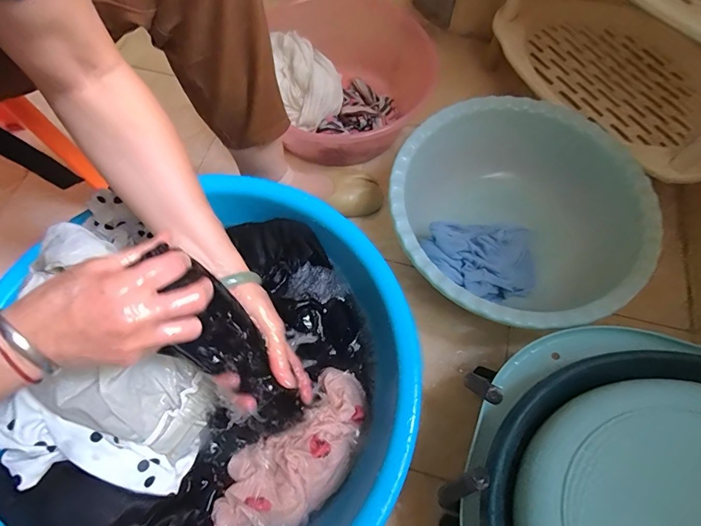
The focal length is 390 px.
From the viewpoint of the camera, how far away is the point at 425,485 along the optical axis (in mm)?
523

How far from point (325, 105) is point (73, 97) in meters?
0.429

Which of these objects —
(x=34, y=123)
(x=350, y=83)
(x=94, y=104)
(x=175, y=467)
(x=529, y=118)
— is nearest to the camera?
(x=94, y=104)

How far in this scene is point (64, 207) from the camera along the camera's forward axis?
675mm

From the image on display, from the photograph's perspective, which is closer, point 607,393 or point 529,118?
point 607,393

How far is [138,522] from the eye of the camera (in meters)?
0.395

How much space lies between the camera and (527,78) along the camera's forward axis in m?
0.718

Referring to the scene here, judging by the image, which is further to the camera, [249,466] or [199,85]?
[249,466]

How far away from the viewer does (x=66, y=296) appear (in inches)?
10.79

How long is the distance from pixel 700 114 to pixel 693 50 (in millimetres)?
137

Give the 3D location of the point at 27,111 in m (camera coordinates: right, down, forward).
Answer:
(-0.438, -0.205, 0.530)

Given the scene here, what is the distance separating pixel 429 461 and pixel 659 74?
81.7 centimetres

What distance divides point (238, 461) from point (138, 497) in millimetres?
104

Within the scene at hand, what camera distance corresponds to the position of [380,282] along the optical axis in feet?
1.539

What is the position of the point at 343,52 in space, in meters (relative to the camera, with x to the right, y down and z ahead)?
(-0.015, -0.467, 0.866)

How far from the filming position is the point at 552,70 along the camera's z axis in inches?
29.30

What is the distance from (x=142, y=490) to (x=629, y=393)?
50.7 centimetres

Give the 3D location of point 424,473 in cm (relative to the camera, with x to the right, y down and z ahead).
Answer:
(10.1, 28.6, 53.0)

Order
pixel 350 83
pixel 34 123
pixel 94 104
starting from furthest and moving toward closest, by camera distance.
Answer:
pixel 350 83, pixel 34 123, pixel 94 104

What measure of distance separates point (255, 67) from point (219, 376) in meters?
0.320

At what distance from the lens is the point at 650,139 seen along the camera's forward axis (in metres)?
0.676

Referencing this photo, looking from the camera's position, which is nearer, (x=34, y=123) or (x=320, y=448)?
(x=320, y=448)

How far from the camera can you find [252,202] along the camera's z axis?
518 millimetres
